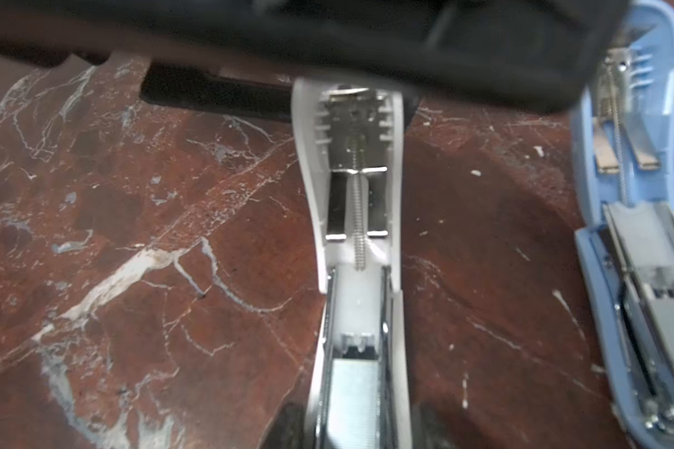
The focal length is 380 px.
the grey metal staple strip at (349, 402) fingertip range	9 mm
